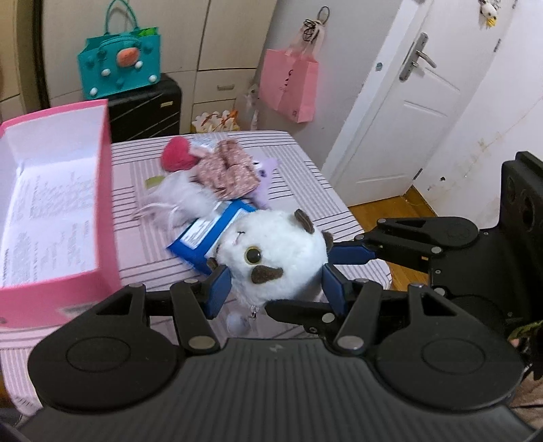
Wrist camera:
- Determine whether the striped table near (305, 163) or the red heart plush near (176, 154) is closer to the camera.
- The red heart plush.
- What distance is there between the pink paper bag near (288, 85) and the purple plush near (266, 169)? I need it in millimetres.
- 720 mm.
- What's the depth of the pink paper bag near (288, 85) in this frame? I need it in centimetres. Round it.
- 96 cm.
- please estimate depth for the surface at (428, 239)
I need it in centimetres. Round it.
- 16 cm.
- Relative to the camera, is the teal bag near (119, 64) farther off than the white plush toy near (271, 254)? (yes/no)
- Yes.
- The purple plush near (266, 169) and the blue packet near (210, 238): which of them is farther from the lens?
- The purple plush.
